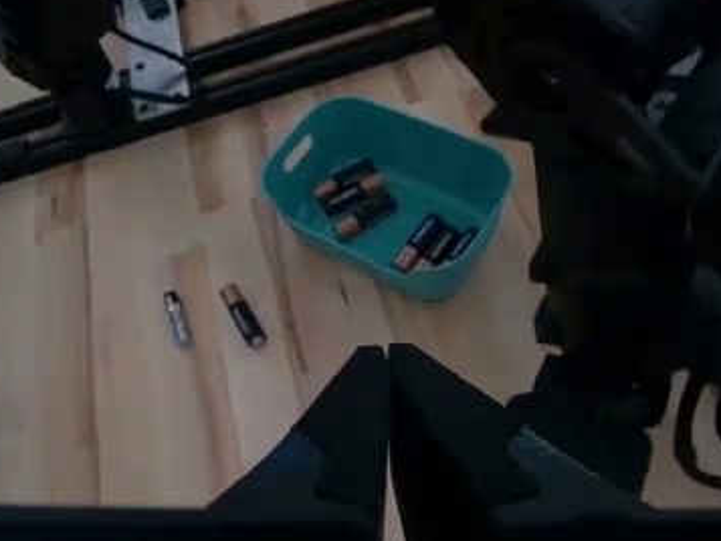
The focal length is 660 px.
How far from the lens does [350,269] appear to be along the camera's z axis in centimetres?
46.6

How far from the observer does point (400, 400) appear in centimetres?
8.8

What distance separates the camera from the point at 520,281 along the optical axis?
0.444 metres

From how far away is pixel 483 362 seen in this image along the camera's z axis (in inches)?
16.50

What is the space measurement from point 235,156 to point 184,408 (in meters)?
0.215

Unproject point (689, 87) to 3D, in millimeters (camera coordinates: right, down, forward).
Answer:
(110, -61, 226)

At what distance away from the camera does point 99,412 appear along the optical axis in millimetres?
432

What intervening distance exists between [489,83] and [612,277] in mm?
93

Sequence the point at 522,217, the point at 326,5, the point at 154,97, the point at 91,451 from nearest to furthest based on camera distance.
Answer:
the point at 91,451 → the point at 522,217 → the point at 154,97 → the point at 326,5

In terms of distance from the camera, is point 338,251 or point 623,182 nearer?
point 623,182

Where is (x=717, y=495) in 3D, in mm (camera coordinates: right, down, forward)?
(190, 120, 365)

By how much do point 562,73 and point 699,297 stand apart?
108 millimetres

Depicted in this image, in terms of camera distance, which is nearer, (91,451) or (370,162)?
(91,451)

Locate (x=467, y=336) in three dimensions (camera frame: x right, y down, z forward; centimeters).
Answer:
(6.8, 4.2, 42.9)

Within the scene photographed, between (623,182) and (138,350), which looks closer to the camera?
(623,182)

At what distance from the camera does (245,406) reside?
422 millimetres

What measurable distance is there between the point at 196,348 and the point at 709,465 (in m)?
0.317

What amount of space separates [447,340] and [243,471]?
0.500 ft

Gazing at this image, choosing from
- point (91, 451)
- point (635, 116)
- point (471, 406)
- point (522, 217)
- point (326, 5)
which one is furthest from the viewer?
point (326, 5)

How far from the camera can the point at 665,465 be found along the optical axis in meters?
0.375

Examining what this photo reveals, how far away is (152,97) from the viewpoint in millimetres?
549

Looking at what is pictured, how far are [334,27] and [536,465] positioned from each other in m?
0.569

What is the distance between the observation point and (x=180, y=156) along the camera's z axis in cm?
54.3
